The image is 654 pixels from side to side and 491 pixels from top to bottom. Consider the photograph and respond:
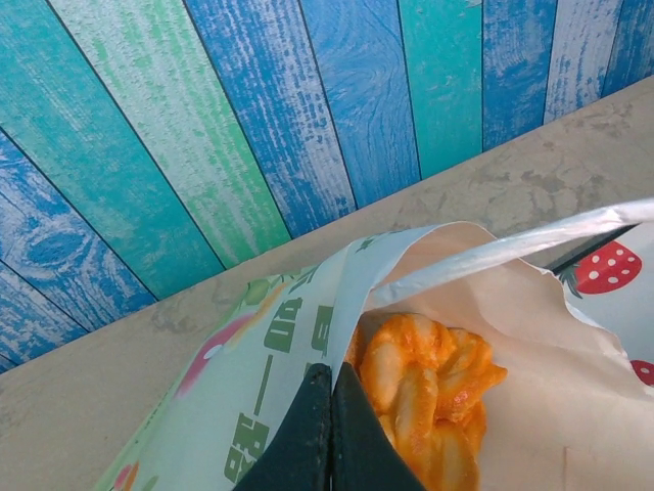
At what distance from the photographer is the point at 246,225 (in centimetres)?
48.8

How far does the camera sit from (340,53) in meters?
0.401

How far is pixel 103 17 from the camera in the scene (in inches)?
12.56

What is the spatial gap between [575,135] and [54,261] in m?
0.634

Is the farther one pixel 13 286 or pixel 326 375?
pixel 13 286

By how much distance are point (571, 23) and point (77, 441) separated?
0.707m

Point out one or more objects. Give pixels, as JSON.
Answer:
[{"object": "fake bread", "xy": [424, 389]}, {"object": "paper bag", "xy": [261, 354]}]

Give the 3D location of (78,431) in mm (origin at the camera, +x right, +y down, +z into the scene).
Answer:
(-252, 186, 396)

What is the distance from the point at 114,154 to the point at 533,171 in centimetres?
46.4

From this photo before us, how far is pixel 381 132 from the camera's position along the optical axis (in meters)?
0.472

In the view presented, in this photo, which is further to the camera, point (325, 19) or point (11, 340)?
point (11, 340)

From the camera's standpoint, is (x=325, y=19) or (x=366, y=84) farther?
(x=366, y=84)

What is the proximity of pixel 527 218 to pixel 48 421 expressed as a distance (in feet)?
1.812

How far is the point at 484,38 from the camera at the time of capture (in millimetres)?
442

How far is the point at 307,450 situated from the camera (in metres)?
0.059

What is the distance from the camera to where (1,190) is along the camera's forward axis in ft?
1.219

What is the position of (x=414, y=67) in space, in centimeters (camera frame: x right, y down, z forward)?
(9.4, -19.6, 43.6)

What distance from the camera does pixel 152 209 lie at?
43.6 cm
